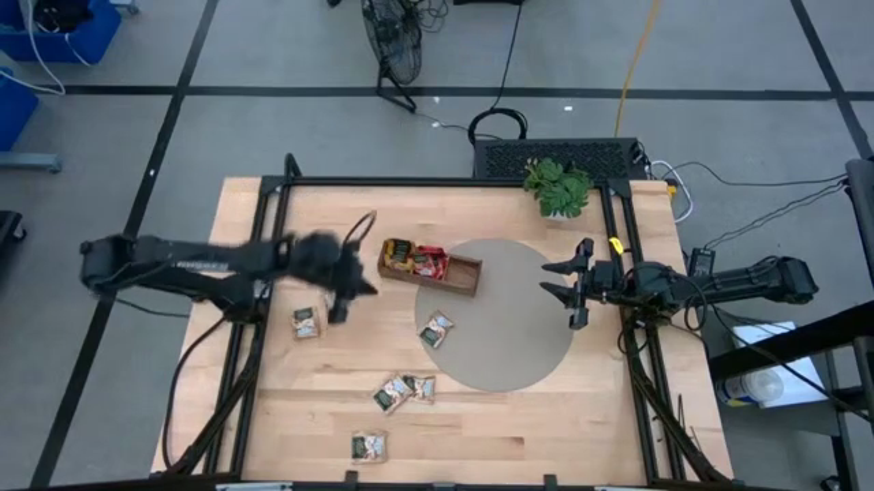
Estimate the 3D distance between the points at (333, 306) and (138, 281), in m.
0.334
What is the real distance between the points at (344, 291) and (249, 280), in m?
0.223
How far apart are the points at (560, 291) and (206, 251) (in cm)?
64.5
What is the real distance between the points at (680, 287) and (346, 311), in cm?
65.4
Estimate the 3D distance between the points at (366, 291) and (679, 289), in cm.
62.5
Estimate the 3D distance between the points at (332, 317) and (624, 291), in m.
0.568
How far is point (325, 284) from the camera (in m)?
0.865
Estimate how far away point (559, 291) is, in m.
0.844
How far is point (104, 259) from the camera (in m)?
0.698
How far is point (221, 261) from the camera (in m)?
0.748
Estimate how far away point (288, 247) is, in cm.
80.5
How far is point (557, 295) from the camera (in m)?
0.865
